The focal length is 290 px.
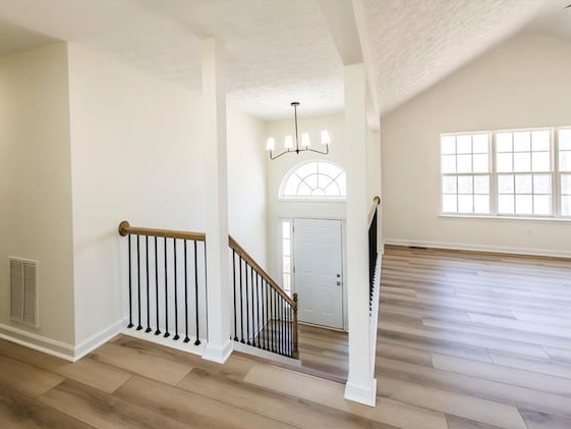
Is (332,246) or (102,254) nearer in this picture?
(102,254)

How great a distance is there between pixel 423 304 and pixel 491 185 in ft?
11.5

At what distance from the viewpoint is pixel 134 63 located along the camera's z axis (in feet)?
8.64

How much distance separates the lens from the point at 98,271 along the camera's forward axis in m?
2.42

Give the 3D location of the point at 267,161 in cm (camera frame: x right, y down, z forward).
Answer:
(-36, -105, 574)

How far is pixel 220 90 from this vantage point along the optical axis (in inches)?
86.8

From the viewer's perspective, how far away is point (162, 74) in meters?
2.92

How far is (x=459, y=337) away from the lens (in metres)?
2.41

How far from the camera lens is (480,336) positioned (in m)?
2.42

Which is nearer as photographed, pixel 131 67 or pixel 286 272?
pixel 131 67

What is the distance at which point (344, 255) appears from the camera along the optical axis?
538cm

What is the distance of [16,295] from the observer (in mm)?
2504

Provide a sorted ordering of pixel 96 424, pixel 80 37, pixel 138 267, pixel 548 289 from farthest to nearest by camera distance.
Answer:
pixel 548 289 > pixel 138 267 > pixel 80 37 > pixel 96 424

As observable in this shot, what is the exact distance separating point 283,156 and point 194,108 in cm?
235

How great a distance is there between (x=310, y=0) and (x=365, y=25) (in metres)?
0.52

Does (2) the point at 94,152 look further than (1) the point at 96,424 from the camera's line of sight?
Yes

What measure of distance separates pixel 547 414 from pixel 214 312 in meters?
2.13

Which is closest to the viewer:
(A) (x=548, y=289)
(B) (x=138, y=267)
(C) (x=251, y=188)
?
(B) (x=138, y=267)

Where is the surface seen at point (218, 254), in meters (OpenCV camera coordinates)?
(-0.50, 0.30, 2.18)

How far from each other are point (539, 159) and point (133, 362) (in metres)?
6.53

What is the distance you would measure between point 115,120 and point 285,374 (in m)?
2.47

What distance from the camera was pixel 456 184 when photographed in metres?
5.49

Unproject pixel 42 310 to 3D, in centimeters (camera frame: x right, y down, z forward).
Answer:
(-199, 78, 239)
